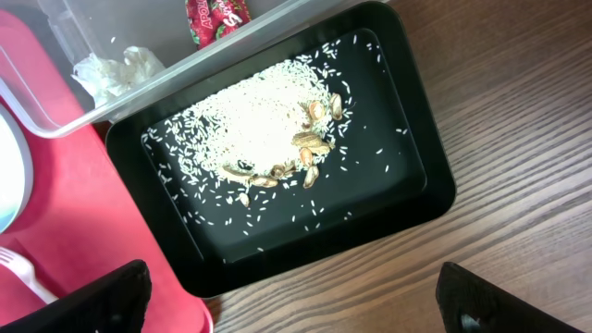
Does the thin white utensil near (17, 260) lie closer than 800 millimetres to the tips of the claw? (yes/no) yes
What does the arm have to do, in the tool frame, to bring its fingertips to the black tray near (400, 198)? 104 millimetres right, 81 millimetres down, 184 millimetres forward
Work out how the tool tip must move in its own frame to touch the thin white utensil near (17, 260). 316 millimetres left, 168 millimetres down, 190 millimetres forward
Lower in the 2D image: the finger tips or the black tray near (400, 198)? the finger tips
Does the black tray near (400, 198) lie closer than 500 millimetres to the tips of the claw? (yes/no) yes
